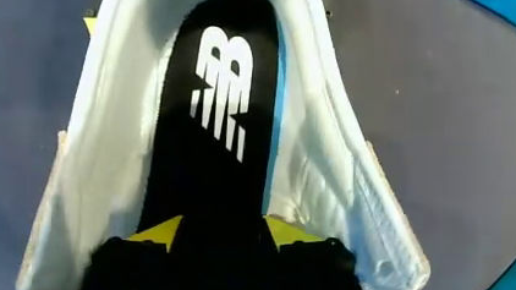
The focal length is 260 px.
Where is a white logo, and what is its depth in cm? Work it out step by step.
Pixel: (225, 61)
Edges: (194, 90), (249, 96)
Apparent span = √((249 - 194)² + (96 - 90)²) = 55 px
Real span ≈ 2.4 cm
Distance = focal length × real span / apparent span = 260 × 2.4 / 55 = 11.3 cm
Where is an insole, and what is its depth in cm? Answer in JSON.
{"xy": [217, 103], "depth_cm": 11.3}
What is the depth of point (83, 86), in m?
0.066
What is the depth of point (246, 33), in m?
0.111
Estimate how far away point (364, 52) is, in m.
0.165
